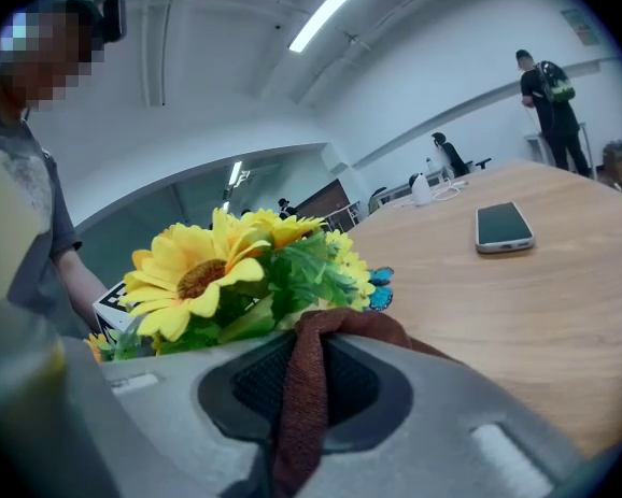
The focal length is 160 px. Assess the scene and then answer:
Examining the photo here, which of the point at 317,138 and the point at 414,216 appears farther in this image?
the point at 317,138

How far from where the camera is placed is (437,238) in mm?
264

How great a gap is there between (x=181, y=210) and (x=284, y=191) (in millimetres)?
3345

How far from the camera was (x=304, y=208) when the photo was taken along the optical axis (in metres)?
4.793

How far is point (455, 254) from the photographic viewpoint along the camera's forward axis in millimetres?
193

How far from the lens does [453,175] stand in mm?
1823

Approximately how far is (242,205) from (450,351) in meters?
7.030

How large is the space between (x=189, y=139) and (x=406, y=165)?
3.432 meters

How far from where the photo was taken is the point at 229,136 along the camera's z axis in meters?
1.955

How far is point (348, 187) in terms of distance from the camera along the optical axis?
339.2 cm

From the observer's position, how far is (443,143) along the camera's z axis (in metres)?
1.500

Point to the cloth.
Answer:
[300, 414]

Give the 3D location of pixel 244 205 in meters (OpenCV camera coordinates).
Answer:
(-2.739, -1.788, 6.350)

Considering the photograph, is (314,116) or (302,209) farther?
(302,209)

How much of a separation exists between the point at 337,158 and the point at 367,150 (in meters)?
0.623

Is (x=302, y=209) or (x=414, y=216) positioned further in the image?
(x=302, y=209)

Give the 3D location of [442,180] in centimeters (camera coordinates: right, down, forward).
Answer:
(159.7, -84.0, 156.9)

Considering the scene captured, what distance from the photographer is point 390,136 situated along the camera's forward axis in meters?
2.331
